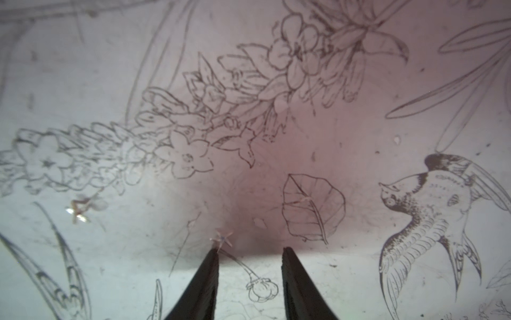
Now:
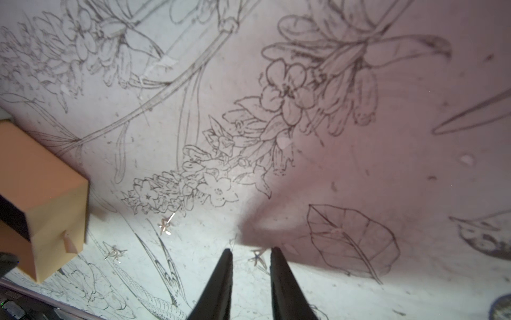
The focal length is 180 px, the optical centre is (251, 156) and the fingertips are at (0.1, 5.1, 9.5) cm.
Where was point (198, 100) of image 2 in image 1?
[188, 28]
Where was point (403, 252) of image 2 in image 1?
[347, 214]
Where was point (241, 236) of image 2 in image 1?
[206, 215]
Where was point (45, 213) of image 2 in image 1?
out of view
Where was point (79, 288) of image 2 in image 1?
out of view
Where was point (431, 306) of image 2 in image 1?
[354, 254]
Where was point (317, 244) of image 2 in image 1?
[286, 214]
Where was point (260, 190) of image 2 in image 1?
[243, 158]
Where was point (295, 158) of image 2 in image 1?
[287, 125]
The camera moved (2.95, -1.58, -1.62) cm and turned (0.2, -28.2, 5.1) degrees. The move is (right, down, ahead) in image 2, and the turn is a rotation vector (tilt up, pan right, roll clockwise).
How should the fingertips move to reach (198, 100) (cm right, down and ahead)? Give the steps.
Match in image 1: (188, 28)
Lens distortion: small
Without the rotation = (188, 28) rotated by (-0.2, 28.2, -5.1) degrees = (269, 38)
Parallax in x = 269 - 198 = 71 px
Pixels from centre = 269 - 251 = 18 px
Depth = (focal length * move right - pixels from centre * move ahead) / parallax = (180 * 2.95 - 18 * (-1.62)) / 71 = (531 - (-29.16)) / 71 = 560.16 / 71 = 7.9 cm
Right of the camera ~ -2.3 cm
Down from the camera ~ -2.3 cm
Offset = (right, down, depth) - fingertips = (-2.3, -2.3, 7.9) - (0.1, 5.1, 9.5) = (-2.4, -7.4, -1.6) cm
Between the fingers? no
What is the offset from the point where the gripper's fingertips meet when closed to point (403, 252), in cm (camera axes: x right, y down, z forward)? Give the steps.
Match in image 1: (347, 214)
Lens distortion: small
Without the rotation = (347, 214) rotated by (-0.2, 28.2, -5.1) degrees = (531, 230)
Parallax in x = 531 - 403 = 128 px
Pixels from centre = 531 - 251 = 280 px
Depth = (focal length * move right - pixels from centre * move ahead) / parallax = (180 * 2.95 - 280 * (-1.62)) / 128 = (531 - (-453.6)) / 128 = 984.6 / 128 = 7.7 cm
Right of the camera ~ 6.5 cm
Down from the camera ~ 3.9 cm
Offset = (right, down, depth) - fingertips = (6.5, 3.9, 7.7) - (0.1, 5.1, 9.5) = (6.4, -1.2, -1.8) cm
Between the fingers? no
